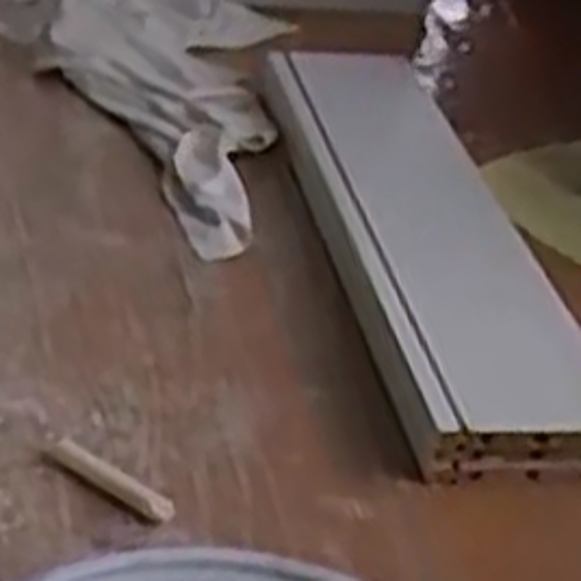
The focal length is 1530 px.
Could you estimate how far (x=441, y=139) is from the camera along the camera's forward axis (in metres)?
1.167

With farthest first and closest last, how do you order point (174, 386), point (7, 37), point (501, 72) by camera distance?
point (501, 72) → point (7, 37) → point (174, 386)

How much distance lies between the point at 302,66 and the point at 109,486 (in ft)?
1.733

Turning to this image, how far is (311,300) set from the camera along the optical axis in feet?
3.436

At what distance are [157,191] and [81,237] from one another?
0.081 meters

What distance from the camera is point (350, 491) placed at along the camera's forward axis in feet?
2.838

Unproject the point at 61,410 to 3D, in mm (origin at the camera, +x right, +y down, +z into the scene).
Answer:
(-130, 69, 864)

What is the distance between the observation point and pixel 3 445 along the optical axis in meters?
0.833

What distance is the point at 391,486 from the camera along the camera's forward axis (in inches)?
34.36

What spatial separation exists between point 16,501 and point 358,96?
528mm

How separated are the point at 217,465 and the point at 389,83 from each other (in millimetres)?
448

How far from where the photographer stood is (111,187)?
1082 mm

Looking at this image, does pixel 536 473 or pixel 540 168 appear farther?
pixel 540 168

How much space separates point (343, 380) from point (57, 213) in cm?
23.4

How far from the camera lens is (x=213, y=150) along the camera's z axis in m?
1.146

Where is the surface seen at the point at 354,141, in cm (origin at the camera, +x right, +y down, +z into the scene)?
(4.8, -11.4, 118.0)

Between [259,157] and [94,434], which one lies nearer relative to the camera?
[94,434]

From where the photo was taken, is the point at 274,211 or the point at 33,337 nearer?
the point at 33,337

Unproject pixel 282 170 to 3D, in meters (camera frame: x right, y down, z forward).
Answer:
(-0.006, -0.092, 1.169)

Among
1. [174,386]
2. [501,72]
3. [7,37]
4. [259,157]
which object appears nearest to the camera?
[174,386]

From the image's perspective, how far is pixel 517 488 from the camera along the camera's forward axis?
861mm

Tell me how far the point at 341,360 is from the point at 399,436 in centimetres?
9.2

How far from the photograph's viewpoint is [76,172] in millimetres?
1092
